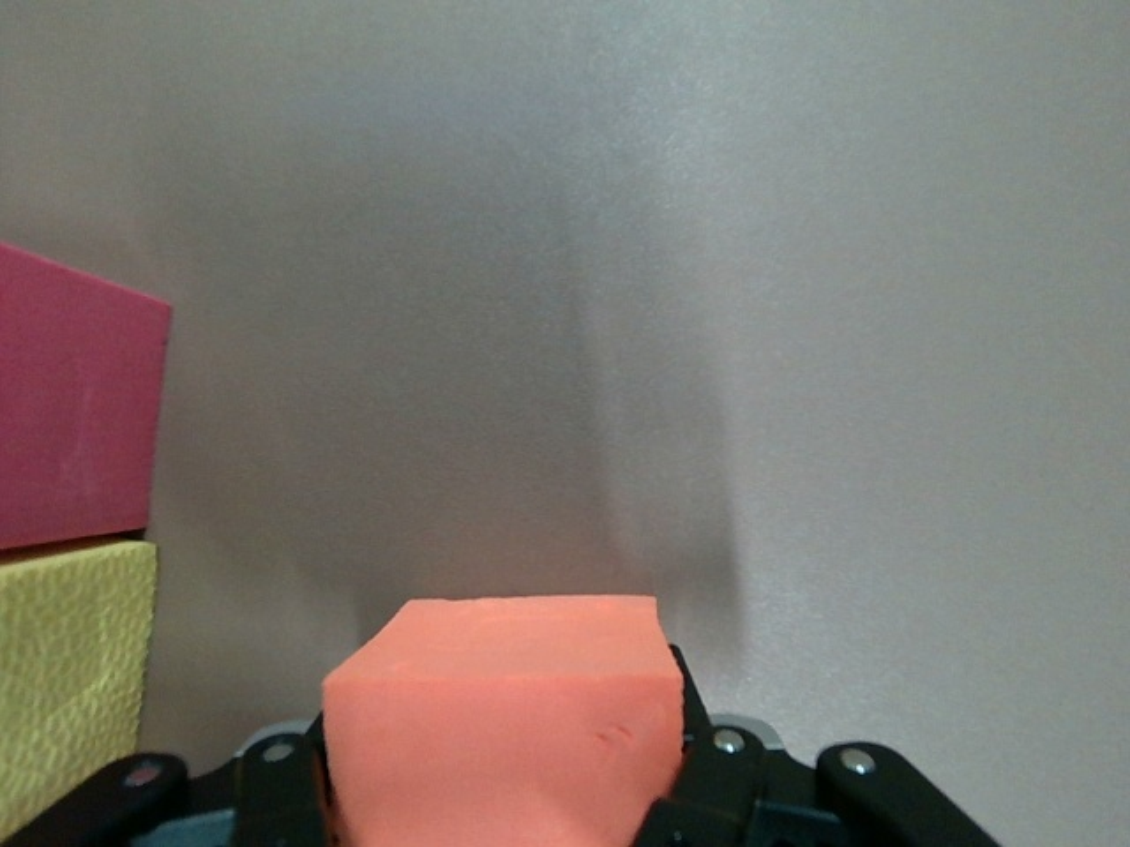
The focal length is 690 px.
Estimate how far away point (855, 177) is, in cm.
17.4
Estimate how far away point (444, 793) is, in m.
0.11
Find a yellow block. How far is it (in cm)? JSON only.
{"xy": [76, 600], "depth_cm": 15.1}
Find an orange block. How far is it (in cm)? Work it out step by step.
Position in the image: (516, 722)
Edge pixels: (325, 721), (682, 721)
Span in pixels = 682 − 325 = 357 px
Physical span ≈ 5.7 cm
Depth = focal length × physical span ÷ span in pixels = 690 × 5.7 ÷ 357 = 11.0 cm
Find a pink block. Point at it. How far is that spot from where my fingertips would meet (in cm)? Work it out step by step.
Where the fingertips would meet: pixel (524, 675), depth ≈ 16.4 cm
Pink block: pixel (83, 339), depth ≈ 15.0 cm
Forward = object depth − fingertip depth = 15.0 − 16.4 = -1.4 cm
Right of the fingertips ≈ -9.7 cm
Down from the fingertips ≈ -7.9 cm
Distance = √(forward² + right² + down²) = √((-1.4)² + (-9.7)² + (-7.9)²) = 12.6 cm
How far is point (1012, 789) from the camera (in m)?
0.17
